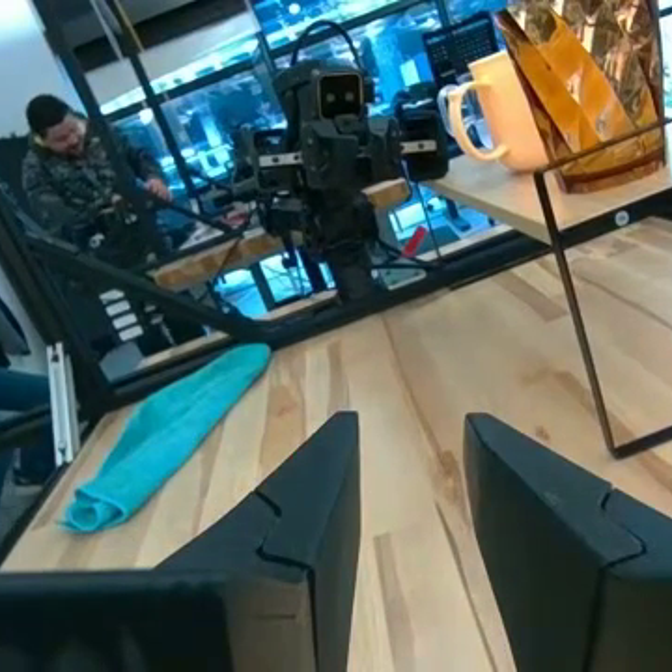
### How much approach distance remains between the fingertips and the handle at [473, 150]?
381 mm

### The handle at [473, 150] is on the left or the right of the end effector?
right

